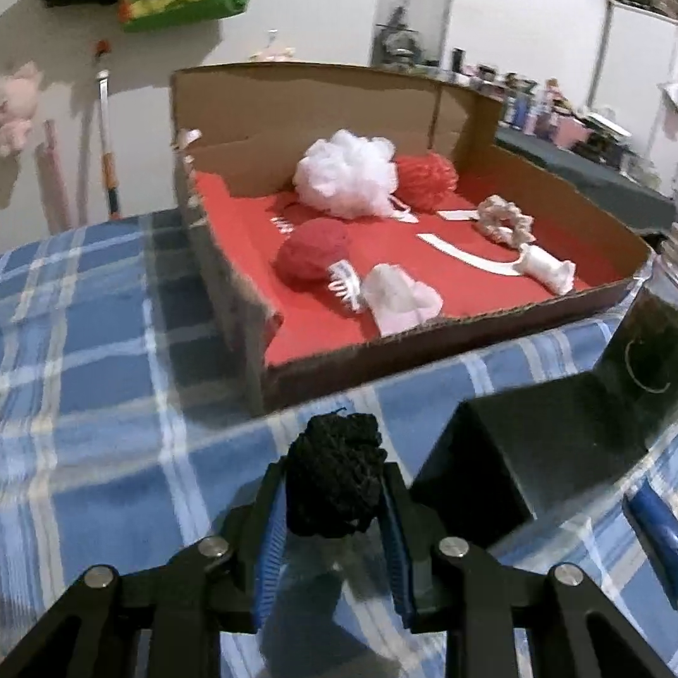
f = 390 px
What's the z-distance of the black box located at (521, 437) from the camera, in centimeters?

9.9 cm

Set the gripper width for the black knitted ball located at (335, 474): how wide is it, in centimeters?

2.9 cm

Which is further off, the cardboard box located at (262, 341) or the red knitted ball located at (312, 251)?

the red knitted ball

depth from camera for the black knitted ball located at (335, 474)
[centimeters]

10.5 cm

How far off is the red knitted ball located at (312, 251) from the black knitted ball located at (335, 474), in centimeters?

16.2 cm

